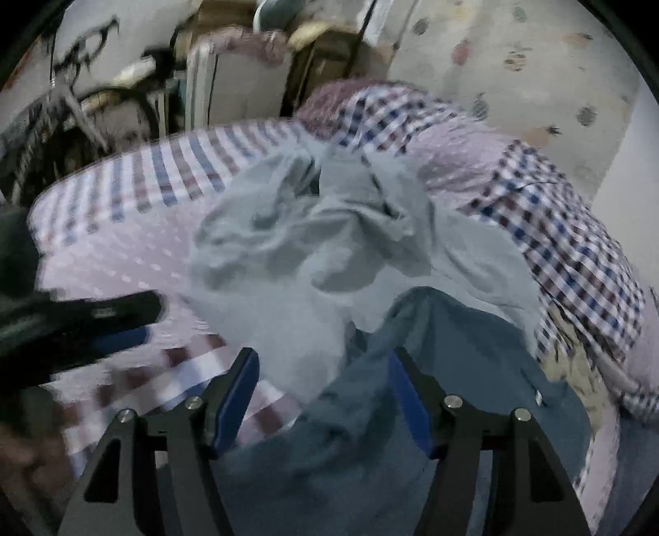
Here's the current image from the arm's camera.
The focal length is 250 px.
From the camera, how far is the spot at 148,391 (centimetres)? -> 17.2
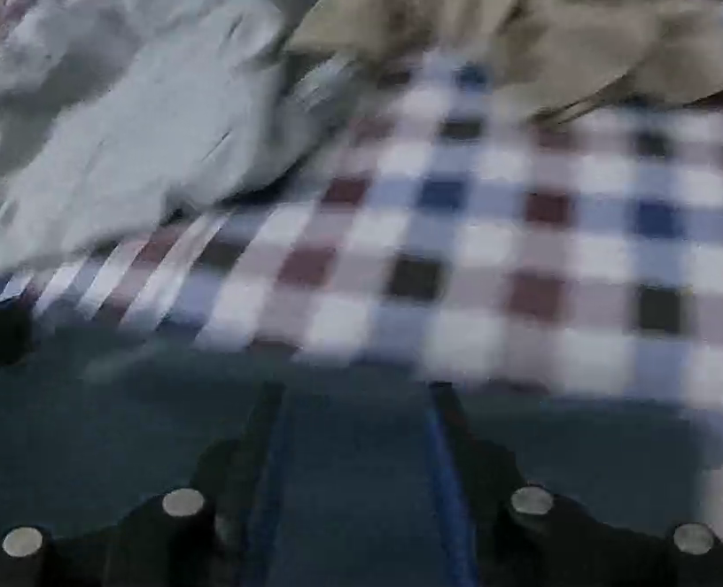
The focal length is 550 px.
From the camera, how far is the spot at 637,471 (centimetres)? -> 12.7
